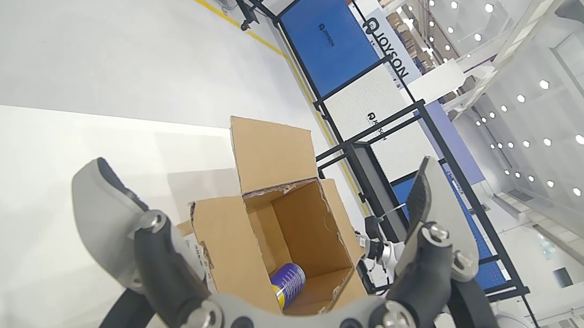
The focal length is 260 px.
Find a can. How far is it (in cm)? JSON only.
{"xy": [287, 281], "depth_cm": 51.5}
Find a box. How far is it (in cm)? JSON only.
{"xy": [285, 216], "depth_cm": 67.6}
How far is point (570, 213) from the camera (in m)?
4.62
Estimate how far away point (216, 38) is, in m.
2.23
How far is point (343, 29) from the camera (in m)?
3.42
